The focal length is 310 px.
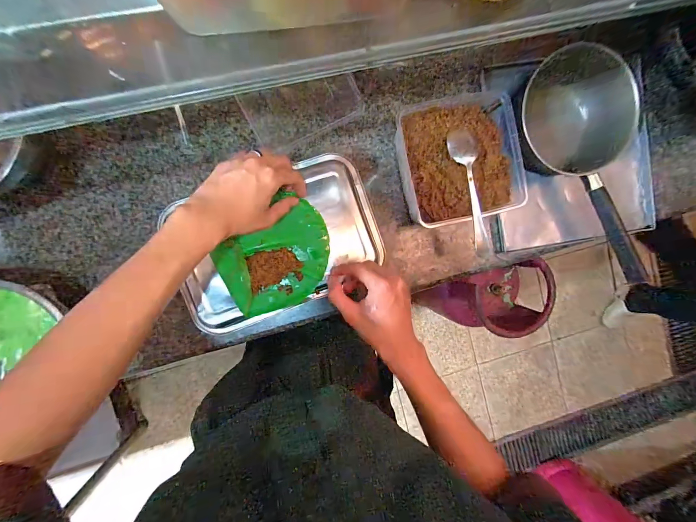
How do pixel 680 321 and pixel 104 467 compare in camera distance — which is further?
pixel 680 321

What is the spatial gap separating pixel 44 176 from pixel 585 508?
2151mm

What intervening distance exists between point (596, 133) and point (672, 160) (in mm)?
211

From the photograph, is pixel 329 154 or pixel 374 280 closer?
pixel 374 280

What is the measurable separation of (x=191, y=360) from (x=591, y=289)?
6.220ft

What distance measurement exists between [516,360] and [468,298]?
81.9cm

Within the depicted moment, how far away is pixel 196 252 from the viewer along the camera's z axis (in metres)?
0.31

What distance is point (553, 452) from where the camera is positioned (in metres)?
1.49

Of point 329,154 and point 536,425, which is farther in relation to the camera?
point 536,425

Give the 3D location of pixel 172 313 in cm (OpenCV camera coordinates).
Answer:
(-26.5, 7.9, 47.2)

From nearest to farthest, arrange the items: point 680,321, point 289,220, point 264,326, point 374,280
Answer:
point 374,280, point 289,220, point 264,326, point 680,321

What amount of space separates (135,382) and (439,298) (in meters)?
1.27

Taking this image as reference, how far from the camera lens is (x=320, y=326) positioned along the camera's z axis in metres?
0.50

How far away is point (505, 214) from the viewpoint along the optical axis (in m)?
0.51

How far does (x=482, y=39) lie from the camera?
0.21 meters

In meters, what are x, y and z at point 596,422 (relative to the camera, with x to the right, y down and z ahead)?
(1.111, 0.723, 1.394)

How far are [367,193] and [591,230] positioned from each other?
1.286 feet

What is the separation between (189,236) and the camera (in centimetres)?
30.9

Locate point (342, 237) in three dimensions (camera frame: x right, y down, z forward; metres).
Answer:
(-0.008, -0.034, 0.450)

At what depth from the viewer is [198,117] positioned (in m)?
0.45

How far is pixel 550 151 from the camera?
21.85 inches

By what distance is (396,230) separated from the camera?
1.645 feet

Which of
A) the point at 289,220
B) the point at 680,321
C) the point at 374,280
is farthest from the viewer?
the point at 680,321
